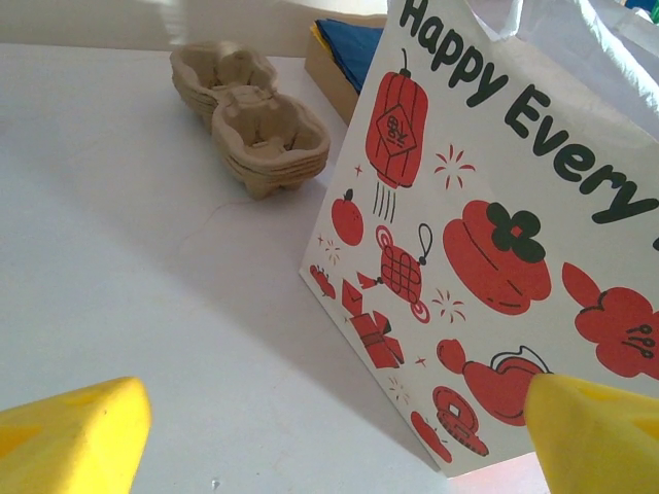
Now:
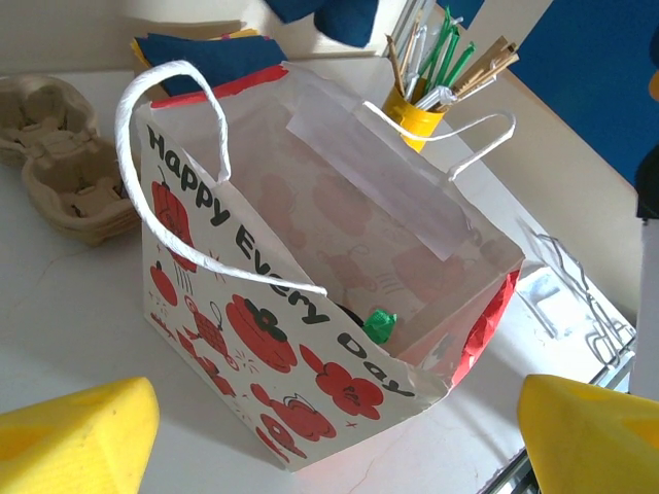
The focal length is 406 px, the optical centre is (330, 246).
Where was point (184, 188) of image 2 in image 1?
[436, 67]
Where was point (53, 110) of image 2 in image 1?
[238, 76]
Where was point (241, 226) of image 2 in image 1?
[528, 89]
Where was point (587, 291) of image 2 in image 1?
out of view
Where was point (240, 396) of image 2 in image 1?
[411, 363]
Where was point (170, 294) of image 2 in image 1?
[353, 231]
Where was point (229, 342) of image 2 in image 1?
[429, 280]
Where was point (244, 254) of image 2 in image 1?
[516, 133]
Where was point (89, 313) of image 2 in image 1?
[248, 259]
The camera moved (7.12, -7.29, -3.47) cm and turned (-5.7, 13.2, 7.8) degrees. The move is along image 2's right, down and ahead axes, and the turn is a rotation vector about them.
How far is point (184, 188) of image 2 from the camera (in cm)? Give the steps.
Match in image 1: (436, 67)
Lens distortion: small
Corrected for the turn = (436, 67) rotated by (5.7, -13.2, -7.8) degrees = (315, 15)
Shift in y = 15 - 188 = -173 px
Pixels from centre = 15 - 246 = -231 px
Depth = (focal length × move down - pixels from centre × move ahead) / shift = (406 × (-7.29) - (-231) × (-3.47)) / (-173) = (-2959.74 - 801.57) / (-173) = -3761.31 / (-173) = 21.7 cm
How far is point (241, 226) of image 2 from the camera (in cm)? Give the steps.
Match in image 1: (528, 89)
Lens distortion: small
Corrected for the turn = (528, 89) rotated by (5.7, -13.2, -7.8) degrees = (404, 36)
Shift in y = 36 - 226 = -190 px
Pixels from centre = 36 - 246 = -210 px
Depth = (focal length × move down - pixels from centre × move ahead) / shift = (406 × (-7.29) - (-210) × (-3.47)) / (-190) = (-2959.74 - 728.7) / (-190) = -3688.44 / (-190) = 19.4 cm
